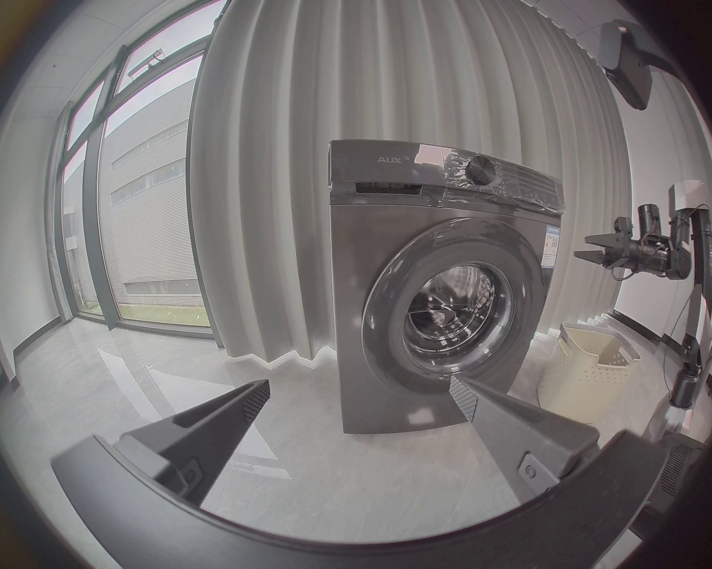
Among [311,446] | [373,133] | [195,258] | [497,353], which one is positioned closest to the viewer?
[497,353]

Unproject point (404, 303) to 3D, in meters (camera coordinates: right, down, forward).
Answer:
(0.099, 0.039, 0.376)

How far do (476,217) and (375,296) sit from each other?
10.25 inches

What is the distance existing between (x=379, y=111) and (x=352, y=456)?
1.269 metres

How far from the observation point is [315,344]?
943 mm

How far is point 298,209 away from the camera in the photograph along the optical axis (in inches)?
28.05

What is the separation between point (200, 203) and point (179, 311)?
102.4 centimetres

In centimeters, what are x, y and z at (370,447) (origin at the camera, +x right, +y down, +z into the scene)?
(5.3, 54.7, 52.3)

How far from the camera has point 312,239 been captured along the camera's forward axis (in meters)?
0.791

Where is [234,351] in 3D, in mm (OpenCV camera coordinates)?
(-651, 365, 913)

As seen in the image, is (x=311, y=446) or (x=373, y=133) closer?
(x=311, y=446)

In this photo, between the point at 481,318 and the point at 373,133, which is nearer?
the point at 481,318

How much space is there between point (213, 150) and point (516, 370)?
1.430m

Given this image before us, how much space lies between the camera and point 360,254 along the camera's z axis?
14.40 inches

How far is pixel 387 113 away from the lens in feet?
1.996

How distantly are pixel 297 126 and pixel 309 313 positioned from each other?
789 mm

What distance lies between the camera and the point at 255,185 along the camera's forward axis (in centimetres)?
67.5

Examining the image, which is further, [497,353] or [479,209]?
[497,353]

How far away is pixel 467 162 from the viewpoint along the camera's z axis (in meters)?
0.302

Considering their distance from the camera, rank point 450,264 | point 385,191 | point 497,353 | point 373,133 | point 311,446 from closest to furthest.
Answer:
point 385,191 → point 450,264 → point 497,353 → point 311,446 → point 373,133

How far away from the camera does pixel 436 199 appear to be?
326mm

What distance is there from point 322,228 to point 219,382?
0.884m

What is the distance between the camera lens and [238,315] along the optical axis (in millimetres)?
875
